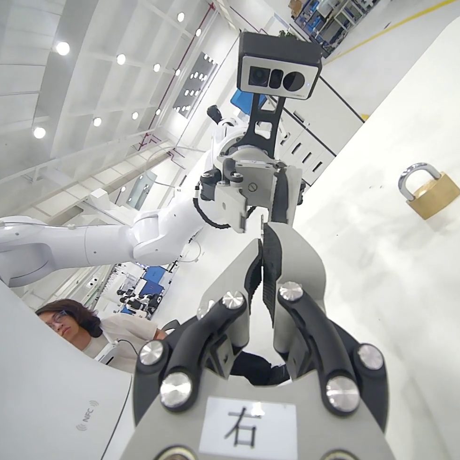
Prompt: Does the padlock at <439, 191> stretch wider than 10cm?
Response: No.

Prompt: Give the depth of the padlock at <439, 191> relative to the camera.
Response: Approximately 22.0cm.

